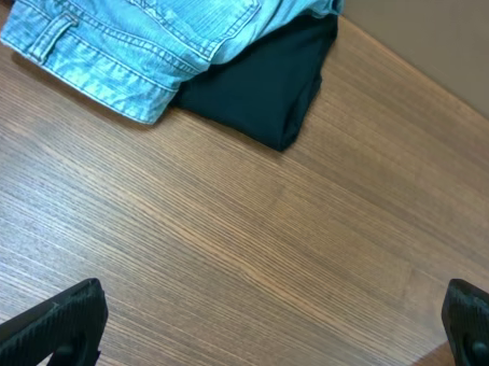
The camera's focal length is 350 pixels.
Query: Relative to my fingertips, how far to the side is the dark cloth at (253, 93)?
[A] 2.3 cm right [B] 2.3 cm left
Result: [B]
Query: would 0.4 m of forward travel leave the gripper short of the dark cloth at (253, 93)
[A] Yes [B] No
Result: [B]
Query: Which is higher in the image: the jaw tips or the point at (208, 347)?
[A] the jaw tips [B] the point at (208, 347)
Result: [A]
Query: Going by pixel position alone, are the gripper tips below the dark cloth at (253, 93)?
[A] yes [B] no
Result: [A]
